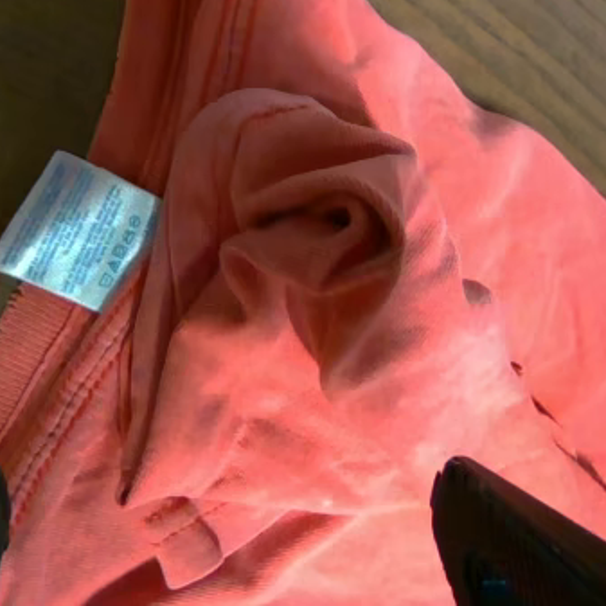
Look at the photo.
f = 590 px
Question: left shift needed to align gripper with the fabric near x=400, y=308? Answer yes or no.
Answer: no

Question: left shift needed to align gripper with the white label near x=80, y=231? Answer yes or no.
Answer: yes

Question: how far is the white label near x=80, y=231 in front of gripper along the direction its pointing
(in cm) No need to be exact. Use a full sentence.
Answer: Moving straight along its axis, the tool tip reaches the level of the white label near x=80, y=231 after 6 centimeters.

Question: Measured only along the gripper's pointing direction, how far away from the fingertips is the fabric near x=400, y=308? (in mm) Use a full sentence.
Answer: Projected onto the approach axis, the distance from the fingertips to the fabric near x=400, y=308 comes to 50 millimeters.

